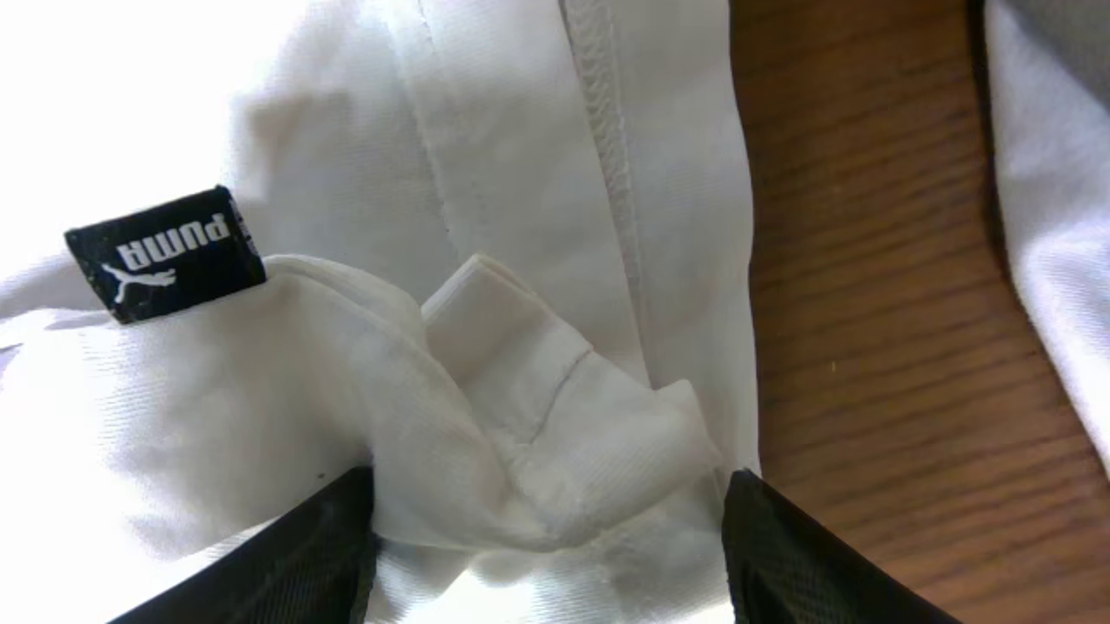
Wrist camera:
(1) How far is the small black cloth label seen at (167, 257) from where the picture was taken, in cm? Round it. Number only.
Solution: 8
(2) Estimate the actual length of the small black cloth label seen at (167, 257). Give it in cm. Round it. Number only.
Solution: 2
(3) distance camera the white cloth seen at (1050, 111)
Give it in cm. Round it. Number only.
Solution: 8
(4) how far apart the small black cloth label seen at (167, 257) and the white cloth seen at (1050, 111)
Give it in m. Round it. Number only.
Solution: 0.13
